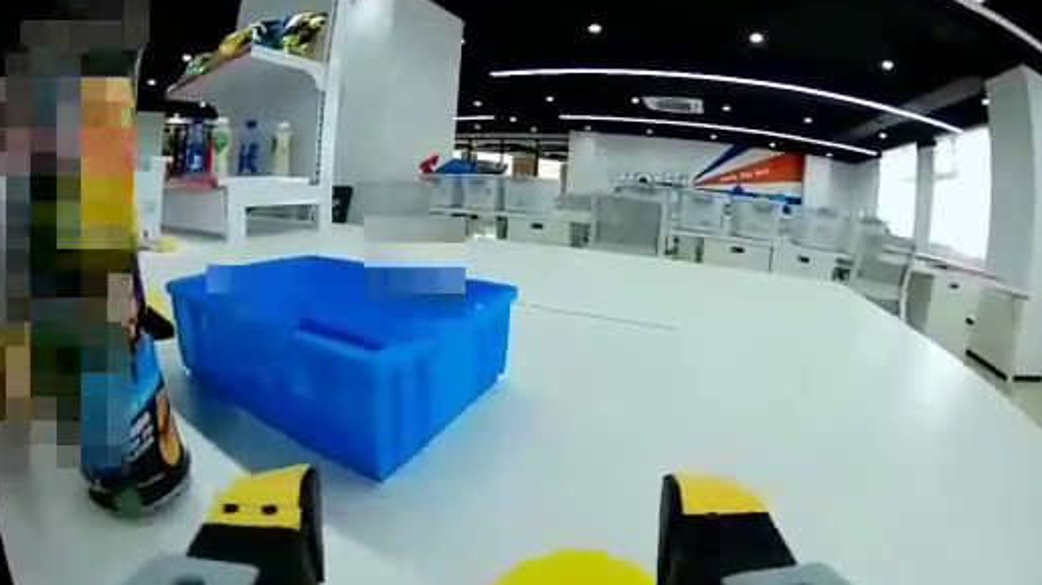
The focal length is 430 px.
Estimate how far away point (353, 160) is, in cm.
281.0
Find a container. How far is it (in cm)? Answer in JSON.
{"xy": [533, 197], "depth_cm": 263.0}
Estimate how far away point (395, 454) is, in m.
0.198
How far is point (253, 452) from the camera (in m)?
0.198
